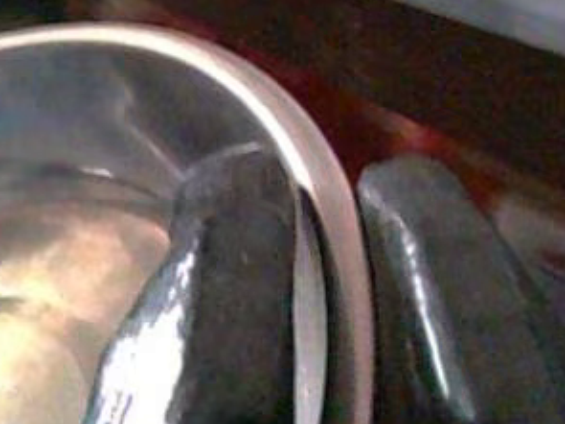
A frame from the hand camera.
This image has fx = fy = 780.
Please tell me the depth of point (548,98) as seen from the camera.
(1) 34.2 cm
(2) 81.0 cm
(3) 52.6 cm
(1) 34.2 cm
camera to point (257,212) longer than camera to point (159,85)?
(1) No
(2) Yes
(1) No
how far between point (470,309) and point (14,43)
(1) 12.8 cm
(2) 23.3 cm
(1) 12.8 cm
